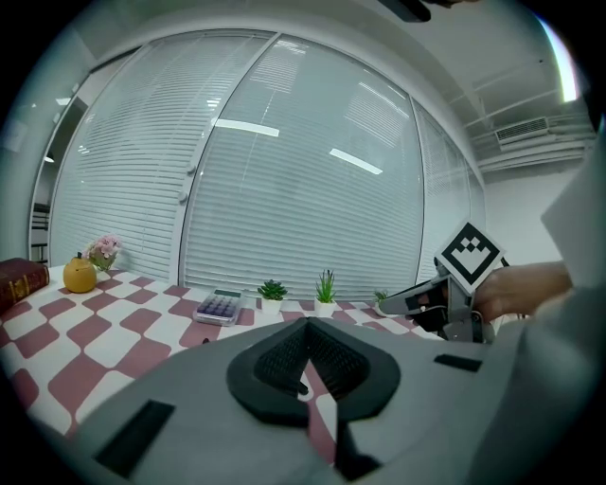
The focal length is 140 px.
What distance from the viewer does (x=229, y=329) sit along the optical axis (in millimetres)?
244

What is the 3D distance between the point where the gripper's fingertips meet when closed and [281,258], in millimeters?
381

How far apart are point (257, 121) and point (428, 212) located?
38.23 inches

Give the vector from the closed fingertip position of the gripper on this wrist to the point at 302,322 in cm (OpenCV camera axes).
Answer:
(-0.9, 0.4, -1.2)

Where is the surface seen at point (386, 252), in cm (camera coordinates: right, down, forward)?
(37.2, 3.4, 59.3)

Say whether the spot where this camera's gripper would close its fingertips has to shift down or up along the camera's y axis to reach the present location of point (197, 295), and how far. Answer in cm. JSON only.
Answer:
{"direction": "down", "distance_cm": 8.9}

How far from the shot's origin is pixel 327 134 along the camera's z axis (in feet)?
1.64

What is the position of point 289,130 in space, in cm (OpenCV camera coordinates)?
(-5.7, -44.1, 46.1)

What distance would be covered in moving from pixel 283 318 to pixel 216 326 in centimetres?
16.0

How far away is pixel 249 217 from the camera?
0.45 meters

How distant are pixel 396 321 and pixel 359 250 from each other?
0.962ft

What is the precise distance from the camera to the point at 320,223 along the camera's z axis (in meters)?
0.51

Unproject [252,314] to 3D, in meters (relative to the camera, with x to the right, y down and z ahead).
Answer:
(-0.130, 0.173, 0.326)

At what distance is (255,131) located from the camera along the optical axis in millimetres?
430

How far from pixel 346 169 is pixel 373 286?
0.51m

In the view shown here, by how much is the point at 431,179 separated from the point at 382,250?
65.1 cm

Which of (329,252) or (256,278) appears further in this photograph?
(329,252)

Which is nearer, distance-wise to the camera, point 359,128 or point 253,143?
point 253,143

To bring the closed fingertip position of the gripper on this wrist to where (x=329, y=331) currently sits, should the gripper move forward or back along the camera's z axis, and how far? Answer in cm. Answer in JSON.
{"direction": "back", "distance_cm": 2.6}

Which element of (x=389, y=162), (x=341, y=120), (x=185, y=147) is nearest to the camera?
(x=185, y=147)

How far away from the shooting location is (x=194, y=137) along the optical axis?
361 millimetres

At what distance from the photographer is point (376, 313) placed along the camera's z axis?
1.448ft

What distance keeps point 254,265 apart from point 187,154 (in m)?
0.46

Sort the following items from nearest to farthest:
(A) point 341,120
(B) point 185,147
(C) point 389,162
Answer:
(B) point 185,147 < (A) point 341,120 < (C) point 389,162

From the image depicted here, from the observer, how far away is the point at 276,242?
47.3 centimetres

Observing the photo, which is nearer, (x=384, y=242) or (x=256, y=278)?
(x=256, y=278)

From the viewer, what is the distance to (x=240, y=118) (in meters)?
0.41
